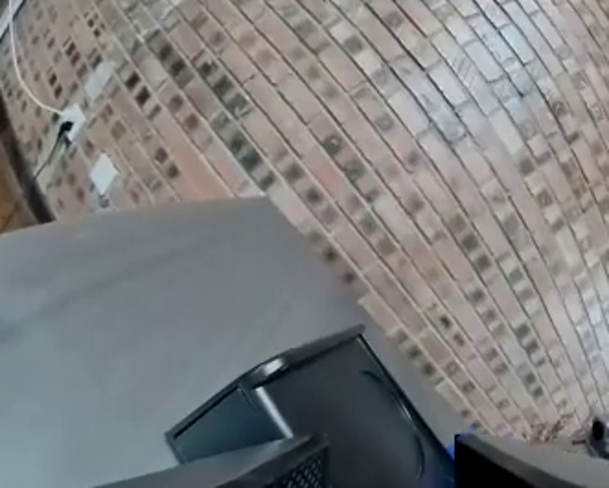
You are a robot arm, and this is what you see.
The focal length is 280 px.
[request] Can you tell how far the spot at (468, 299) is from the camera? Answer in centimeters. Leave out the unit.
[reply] 63.0
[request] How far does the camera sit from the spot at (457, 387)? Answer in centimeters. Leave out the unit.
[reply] 66.6
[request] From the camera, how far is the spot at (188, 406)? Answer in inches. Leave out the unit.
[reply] 5.7
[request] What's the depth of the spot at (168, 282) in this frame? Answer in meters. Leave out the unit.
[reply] 0.207
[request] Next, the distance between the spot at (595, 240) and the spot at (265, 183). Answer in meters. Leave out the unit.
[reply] 0.924
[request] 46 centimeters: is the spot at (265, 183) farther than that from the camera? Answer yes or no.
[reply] Yes.
